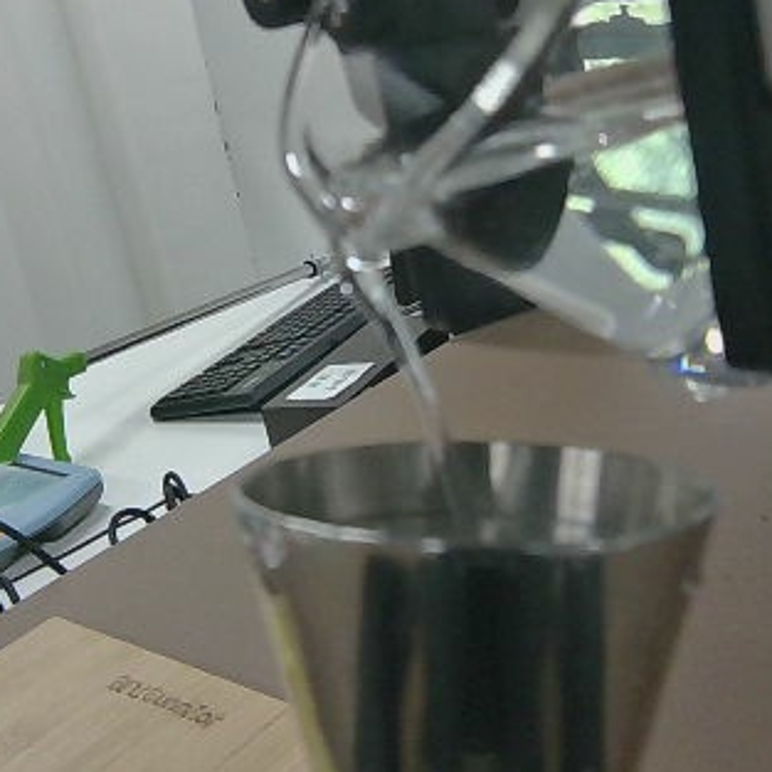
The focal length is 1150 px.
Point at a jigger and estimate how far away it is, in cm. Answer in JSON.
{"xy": [474, 615], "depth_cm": 12.6}
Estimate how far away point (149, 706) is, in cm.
48.6
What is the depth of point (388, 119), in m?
0.148
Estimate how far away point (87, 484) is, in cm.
100.5
